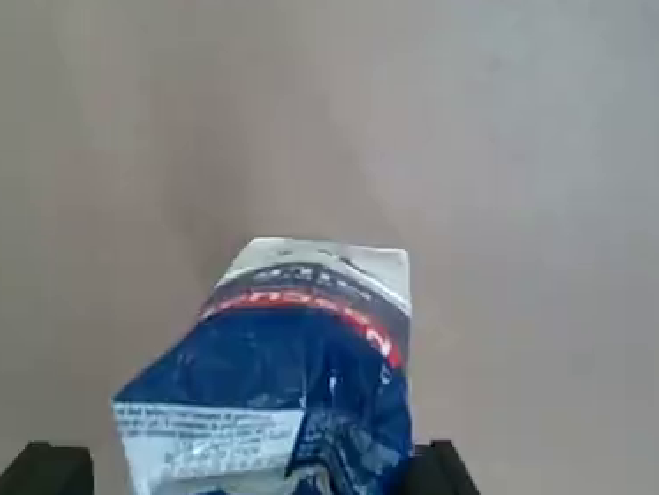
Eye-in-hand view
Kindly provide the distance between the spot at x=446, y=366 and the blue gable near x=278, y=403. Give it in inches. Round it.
8 inches
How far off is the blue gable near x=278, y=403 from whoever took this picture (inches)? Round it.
5 inches
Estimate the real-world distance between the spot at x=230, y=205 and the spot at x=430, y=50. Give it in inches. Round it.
5 inches
